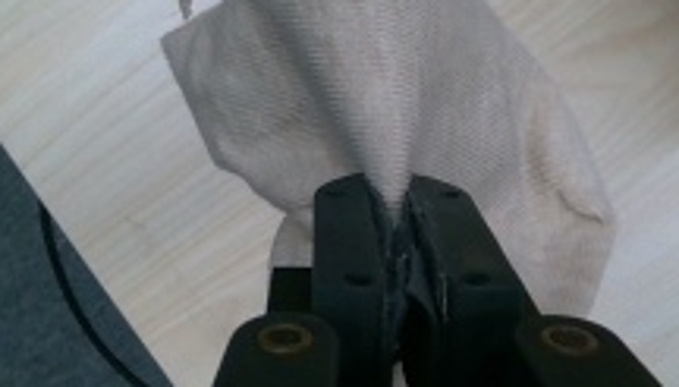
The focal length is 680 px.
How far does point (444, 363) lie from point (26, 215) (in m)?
1.047

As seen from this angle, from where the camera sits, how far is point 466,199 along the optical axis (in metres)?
0.106

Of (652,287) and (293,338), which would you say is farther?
(652,287)

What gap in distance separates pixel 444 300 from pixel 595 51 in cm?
25.0

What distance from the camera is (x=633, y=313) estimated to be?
0.995 ft

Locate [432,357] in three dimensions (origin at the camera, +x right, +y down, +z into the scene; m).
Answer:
(0.011, 0.020, 0.083)

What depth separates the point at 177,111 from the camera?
31.7cm

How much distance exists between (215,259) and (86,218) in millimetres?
66

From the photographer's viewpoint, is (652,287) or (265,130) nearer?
(265,130)

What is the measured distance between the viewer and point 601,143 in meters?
0.300

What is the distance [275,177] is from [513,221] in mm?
54

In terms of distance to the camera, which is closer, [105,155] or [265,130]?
[265,130]

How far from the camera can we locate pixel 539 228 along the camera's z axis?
0.155 m

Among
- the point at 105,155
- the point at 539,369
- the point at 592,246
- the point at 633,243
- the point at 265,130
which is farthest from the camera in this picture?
the point at 105,155

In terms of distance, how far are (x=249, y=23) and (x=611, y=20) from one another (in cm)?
22.2

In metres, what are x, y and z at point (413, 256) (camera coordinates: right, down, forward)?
(0.010, 0.009, 0.097)

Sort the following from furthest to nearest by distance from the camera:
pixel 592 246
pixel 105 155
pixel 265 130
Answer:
pixel 105 155
pixel 592 246
pixel 265 130

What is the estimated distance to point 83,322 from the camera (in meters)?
1.009

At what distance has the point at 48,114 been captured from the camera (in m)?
0.323

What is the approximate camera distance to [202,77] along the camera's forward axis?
138 millimetres

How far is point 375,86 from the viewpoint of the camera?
112mm

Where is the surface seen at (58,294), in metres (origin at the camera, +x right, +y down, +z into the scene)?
(-0.423, 0.152, 1.016)

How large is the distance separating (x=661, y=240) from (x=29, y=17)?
0.307 m
